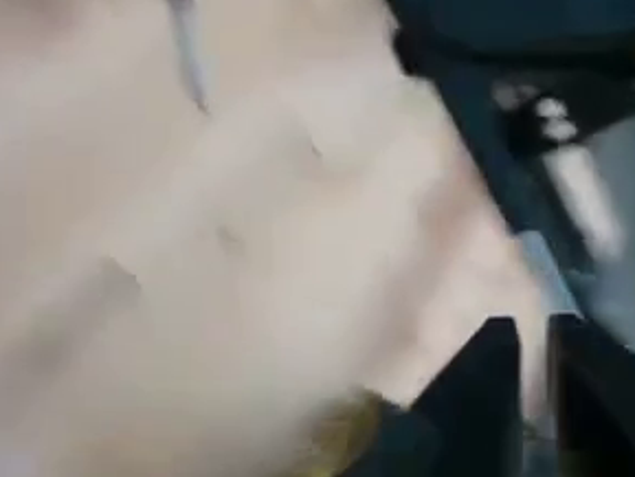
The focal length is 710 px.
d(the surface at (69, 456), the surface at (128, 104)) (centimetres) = 17.1
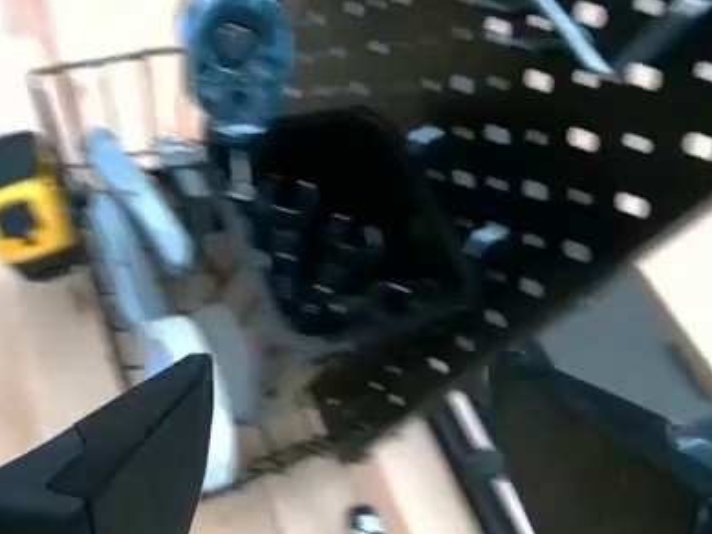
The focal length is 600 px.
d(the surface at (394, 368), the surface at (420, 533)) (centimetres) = 18.5
